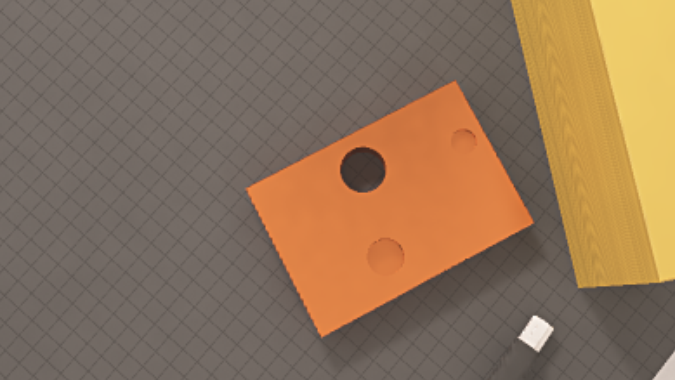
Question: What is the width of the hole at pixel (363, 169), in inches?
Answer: 1.0 inches

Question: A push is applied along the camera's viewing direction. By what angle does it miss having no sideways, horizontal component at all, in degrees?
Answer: 6 deg

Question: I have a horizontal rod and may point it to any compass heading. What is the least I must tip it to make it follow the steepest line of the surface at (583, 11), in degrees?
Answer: 89 deg

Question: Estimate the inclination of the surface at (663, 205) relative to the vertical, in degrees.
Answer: 90 deg

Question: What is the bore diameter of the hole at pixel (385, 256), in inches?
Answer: 0.8 inches

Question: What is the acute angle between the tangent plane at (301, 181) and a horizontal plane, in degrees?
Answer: 0 deg

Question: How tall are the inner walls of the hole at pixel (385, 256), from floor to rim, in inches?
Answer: 0.4 inches

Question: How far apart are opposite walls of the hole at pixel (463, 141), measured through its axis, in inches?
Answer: 0.5 inches

